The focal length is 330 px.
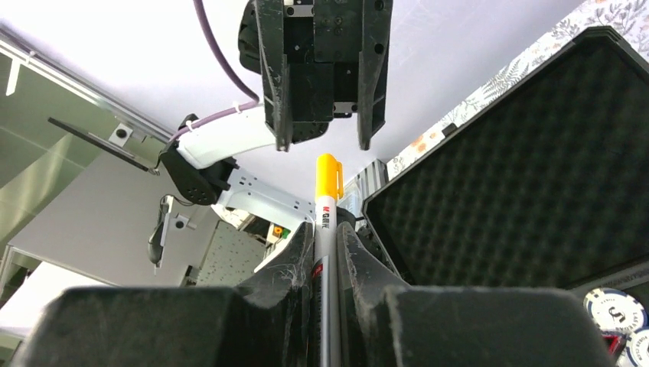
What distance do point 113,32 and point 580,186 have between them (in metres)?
0.879

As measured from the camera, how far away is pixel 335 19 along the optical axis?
0.259 metres

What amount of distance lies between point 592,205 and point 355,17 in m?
0.296

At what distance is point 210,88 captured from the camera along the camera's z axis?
2.548 feet

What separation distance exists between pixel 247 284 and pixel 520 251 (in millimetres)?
379

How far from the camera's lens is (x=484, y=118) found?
1.250 ft

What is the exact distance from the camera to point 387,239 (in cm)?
46.9

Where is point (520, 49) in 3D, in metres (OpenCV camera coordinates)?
(0.409, -0.294, 0.697)

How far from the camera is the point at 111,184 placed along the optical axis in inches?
94.01

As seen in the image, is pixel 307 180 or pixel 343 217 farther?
pixel 307 180

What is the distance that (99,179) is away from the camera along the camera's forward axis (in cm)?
236.3

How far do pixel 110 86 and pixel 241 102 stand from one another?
1.054 feet

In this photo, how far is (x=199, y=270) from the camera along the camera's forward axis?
96.25 inches

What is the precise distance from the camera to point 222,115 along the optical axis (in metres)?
0.458

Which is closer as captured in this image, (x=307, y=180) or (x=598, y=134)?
(x=598, y=134)

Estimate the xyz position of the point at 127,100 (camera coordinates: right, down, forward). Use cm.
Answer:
(-49.9, -21.6, 81.7)

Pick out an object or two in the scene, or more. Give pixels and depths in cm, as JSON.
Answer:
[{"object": "white marker", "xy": [326, 229], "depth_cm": 14.1}]
